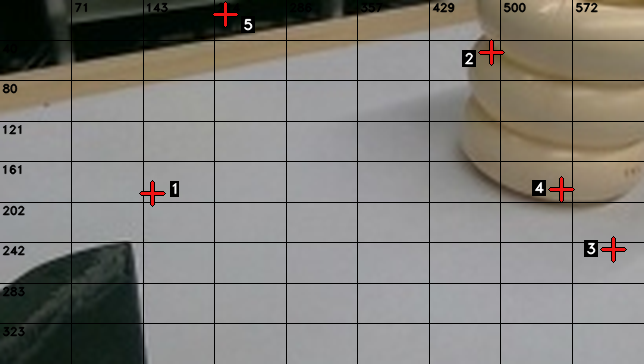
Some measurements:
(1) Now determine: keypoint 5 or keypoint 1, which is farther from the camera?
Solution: Keypoint 5.
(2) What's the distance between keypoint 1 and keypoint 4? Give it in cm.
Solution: 19.3 cm.
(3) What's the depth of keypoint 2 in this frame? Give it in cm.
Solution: 32.0 cm.
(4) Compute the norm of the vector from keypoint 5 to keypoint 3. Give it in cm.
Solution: 167.1 cm.
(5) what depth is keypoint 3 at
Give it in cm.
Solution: 30.3 cm.
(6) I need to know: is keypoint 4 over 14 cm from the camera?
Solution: Yes.
